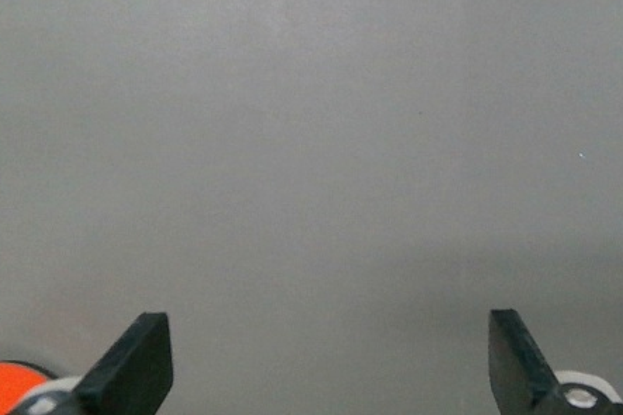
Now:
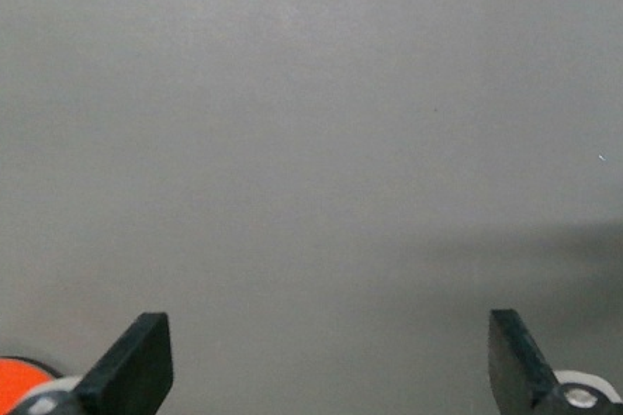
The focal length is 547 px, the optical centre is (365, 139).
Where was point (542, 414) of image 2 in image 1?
on the gripper
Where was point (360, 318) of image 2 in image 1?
[351, 318]
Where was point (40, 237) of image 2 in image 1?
[37, 242]
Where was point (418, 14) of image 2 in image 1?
[403, 20]
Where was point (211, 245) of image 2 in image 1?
[205, 248]
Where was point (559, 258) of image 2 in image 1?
[544, 255]
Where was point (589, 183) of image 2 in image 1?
[573, 182]
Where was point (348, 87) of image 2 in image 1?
[335, 92]
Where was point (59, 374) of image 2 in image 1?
[57, 376]
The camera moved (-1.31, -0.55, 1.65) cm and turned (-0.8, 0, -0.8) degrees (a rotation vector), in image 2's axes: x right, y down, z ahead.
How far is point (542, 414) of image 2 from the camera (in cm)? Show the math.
Match in image 1: it moves with the camera, so can't triangulate
Depth by eye ≈ 10.9 cm
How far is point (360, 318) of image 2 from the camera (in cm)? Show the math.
Match in image 1: (351, 318)
Lens distortion: small
With the camera's turn undone = (351, 318) rotated by (0.8, 0, 0.8) degrees = (349, 309)
Shift in x = 349 - 360 = -11 px
Pixels from centre = 349 - 365 = -16 px
Depth = (focal length * move right - pixels from centre * move ahead) / shift = (547 * (-1.31) - (-16) * 1.65) / (-11) = (-716.57 - (-26.4)) / (-11) = -690.17 / (-11) = 62.7 cm
